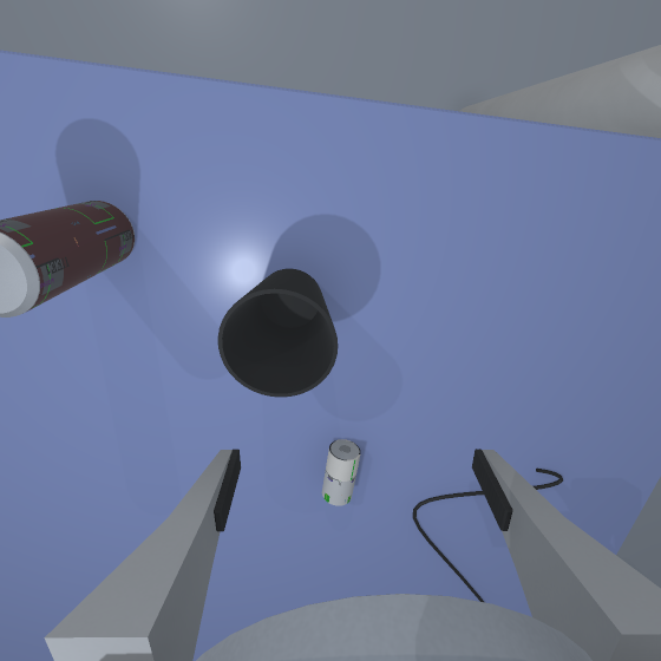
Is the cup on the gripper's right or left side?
left

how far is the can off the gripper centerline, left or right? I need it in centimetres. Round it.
left 17

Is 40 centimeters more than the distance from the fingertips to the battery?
yes

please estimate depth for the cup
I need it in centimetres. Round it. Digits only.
37

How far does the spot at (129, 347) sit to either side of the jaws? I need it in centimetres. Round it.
left 20

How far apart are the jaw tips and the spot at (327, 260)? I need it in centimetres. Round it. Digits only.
25

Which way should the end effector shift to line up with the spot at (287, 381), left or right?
left

